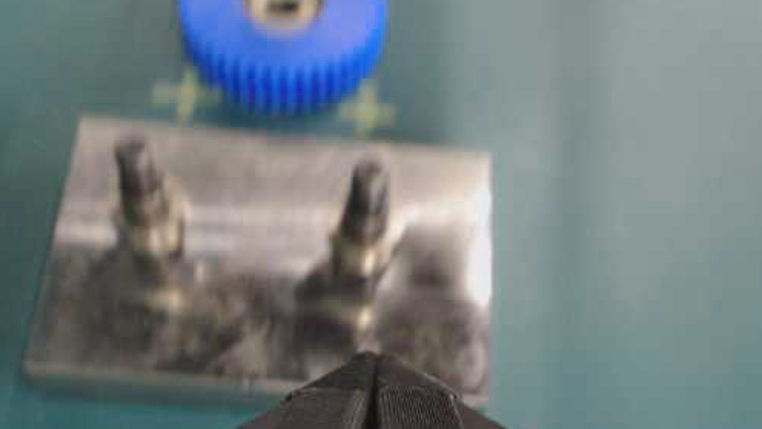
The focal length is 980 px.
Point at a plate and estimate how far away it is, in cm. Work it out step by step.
Pixel: (266, 263)
Opposite edges: (51, 247), (491, 273)
Size in the image = sqrt((491 - 51)^2 + (273 - 247)^2) = 441 px
True size ≈ 14.8 cm
Distance from the camera = focal length * true size / size in the image = 980 * 14.8 / 441 = 32.9 cm
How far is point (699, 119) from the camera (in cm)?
39.9
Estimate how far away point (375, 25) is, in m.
0.379
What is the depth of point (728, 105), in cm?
40.4
